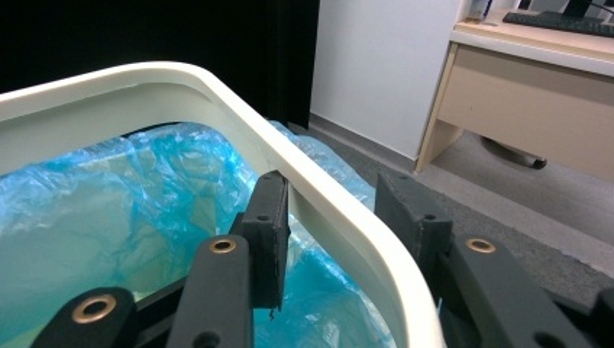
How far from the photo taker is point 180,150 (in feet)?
0.533

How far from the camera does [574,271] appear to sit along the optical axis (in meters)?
1.187

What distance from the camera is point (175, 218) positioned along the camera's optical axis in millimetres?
162

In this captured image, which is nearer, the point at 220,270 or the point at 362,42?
the point at 220,270

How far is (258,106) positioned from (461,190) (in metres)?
1.149

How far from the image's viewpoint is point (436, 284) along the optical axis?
0.250ft

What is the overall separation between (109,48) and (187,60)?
1.003ft

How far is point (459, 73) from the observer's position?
1.313 meters

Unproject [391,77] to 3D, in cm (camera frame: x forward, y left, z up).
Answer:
(151.0, -41.0, 46.2)

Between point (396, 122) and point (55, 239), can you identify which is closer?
point (55, 239)

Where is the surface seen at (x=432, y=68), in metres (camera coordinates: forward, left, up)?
(1.359, -0.546, 0.455)

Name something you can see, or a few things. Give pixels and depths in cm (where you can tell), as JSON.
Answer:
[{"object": "ring", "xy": [341, 218]}, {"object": "bag", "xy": [109, 218], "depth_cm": 14.4}, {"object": "pale desk", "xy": [537, 87], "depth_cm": 114.0}]

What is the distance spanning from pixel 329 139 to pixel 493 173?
90.7 cm

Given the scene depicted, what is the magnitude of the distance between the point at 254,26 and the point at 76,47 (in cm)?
74.1

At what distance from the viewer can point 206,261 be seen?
0.063 m

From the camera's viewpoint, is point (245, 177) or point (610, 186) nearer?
point (245, 177)

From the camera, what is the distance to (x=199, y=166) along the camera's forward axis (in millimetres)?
161

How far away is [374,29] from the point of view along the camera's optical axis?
4.786 ft
